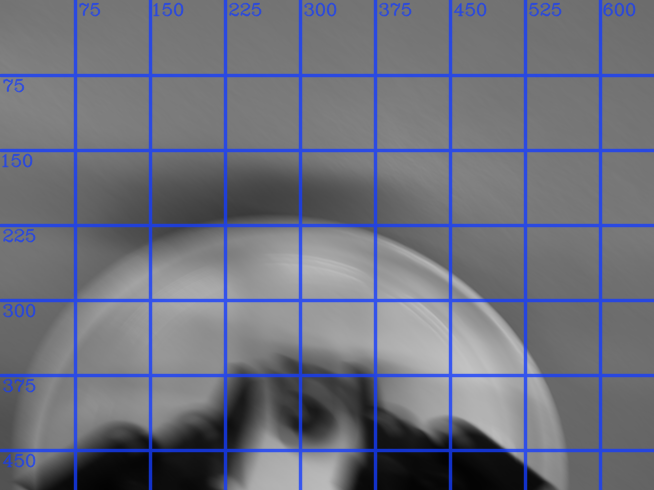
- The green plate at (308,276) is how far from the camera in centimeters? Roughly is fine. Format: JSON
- {"answer_cm": 16}
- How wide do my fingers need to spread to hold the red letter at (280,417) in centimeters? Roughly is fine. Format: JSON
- {"answer_cm": 3}
